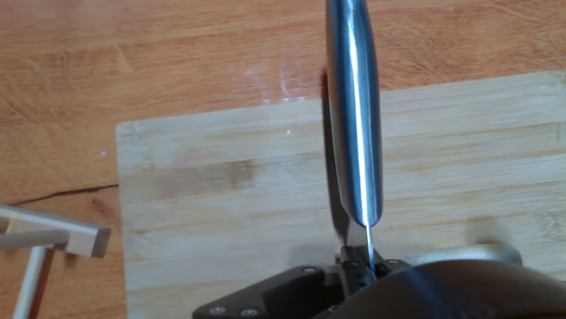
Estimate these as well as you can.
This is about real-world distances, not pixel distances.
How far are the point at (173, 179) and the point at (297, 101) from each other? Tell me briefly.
Straight line: 10.3 centimetres.

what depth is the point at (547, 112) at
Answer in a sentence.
It's roughly 27.6 centimetres from the lens.

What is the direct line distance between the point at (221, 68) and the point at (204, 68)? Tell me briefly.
Around 1.2 centimetres.

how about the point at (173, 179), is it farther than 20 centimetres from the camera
Yes

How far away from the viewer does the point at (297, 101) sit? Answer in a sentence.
It's about 30.0 centimetres away.

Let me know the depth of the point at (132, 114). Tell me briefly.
Roughly 30.4 centimetres.

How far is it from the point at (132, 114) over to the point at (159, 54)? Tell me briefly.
Best guess: 4.9 centimetres.

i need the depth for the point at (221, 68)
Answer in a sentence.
I'd estimate 30.6 centimetres.

